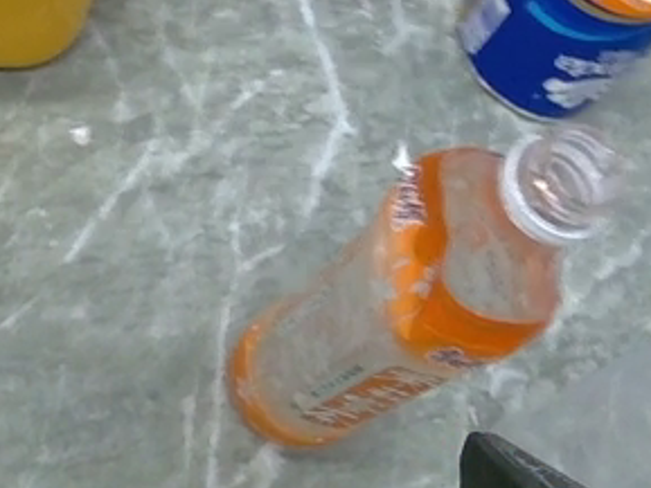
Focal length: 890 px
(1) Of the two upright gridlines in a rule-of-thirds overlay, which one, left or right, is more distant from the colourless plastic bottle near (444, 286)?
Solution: left
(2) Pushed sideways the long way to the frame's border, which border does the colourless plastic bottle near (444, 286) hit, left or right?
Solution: left
